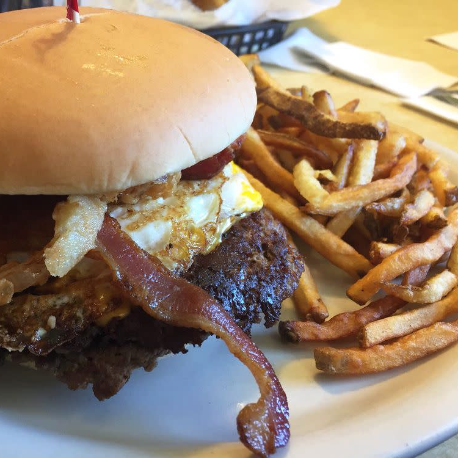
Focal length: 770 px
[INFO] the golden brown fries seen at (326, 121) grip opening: 0.9 centimeters.
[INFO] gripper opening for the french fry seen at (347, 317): 0.9 centimeters.
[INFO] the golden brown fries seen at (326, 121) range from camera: 33.1 centimeters.
